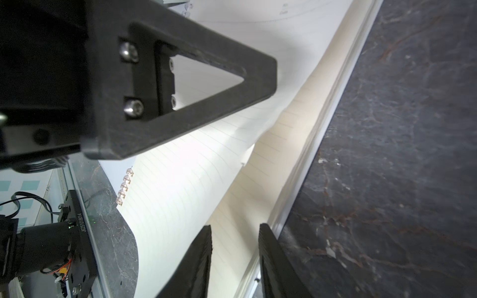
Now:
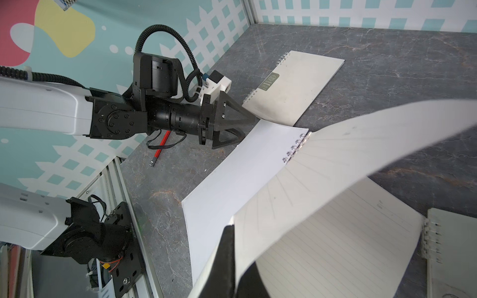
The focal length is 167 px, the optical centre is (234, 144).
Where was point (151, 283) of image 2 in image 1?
[104, 288]
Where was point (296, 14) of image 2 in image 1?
out of view
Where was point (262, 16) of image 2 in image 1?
out of view
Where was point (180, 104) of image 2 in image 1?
moved
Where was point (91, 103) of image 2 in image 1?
moved
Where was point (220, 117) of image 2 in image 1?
moved
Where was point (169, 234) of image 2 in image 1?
[112, 219]
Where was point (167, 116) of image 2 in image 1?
moved
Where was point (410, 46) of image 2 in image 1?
out of view
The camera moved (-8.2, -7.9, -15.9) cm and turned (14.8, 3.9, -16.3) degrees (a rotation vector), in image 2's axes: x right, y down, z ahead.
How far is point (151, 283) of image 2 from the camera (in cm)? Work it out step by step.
In image 1: (104, 288)
Lens distortion: small, but non-square pixels can throw off triangulation
Estimated depth ≈ 32.3 cm
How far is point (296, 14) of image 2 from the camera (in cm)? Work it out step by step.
In image 1: out of view, so can't triangulate
Estimated depth ≈ 55.3 cm
